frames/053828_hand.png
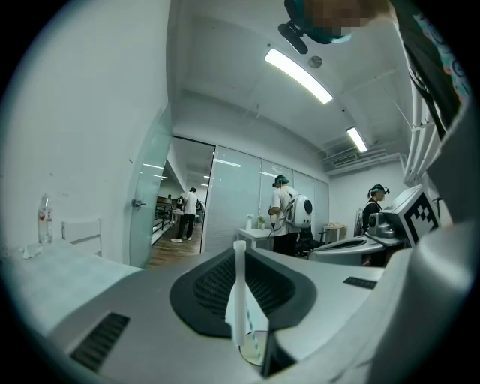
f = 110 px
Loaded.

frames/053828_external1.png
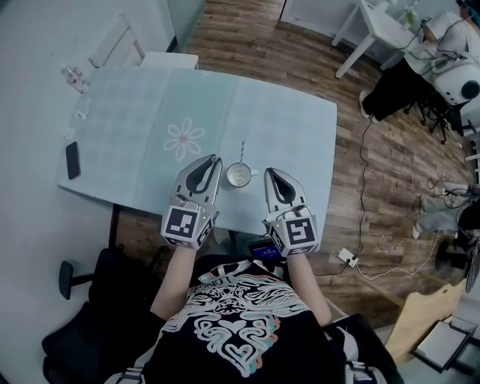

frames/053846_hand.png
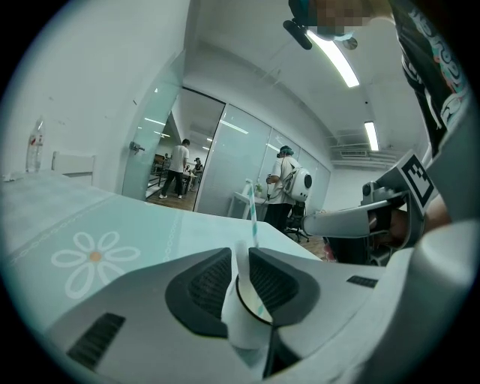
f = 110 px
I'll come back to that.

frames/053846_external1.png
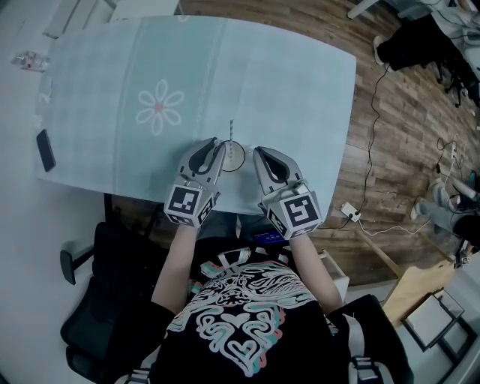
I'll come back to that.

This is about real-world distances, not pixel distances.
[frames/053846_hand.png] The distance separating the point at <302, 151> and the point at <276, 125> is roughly 1.09 m.
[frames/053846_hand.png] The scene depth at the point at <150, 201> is 2.08 m.
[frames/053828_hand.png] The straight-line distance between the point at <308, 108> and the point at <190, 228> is 4.27 m.
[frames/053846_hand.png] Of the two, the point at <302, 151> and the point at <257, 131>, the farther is the point at <302, 151>.
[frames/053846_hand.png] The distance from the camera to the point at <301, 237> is 2.60 m.
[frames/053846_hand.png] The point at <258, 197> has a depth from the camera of 2.15 m.
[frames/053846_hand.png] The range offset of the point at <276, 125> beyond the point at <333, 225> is 2.15 m.
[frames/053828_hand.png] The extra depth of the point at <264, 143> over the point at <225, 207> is 0.56 m.
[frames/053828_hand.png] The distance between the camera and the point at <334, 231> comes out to 3.01 m.
